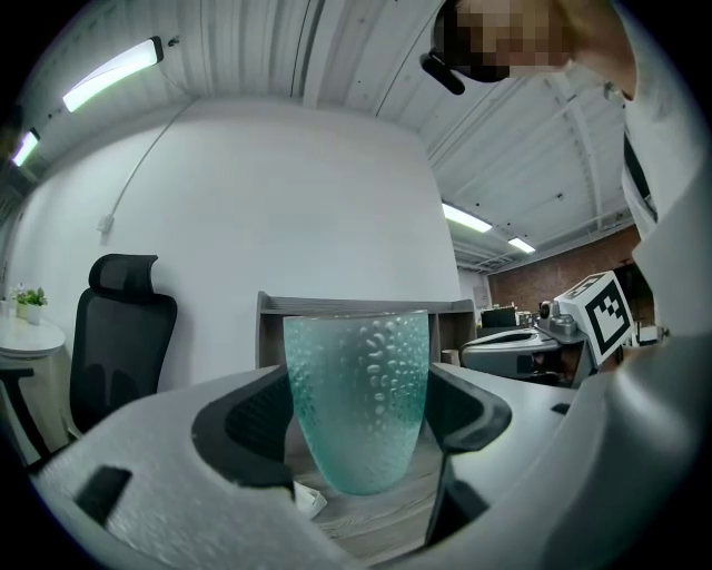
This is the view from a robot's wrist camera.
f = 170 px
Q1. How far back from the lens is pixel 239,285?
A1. approx. 528 mm

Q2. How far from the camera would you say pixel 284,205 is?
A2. approx. 647 mm

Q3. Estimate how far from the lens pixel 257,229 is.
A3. approx. 588 mm

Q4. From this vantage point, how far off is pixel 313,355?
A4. approx. 88 mm

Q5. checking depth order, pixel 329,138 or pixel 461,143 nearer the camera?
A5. pixel 329,138

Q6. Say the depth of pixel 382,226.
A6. approx. 785 mm

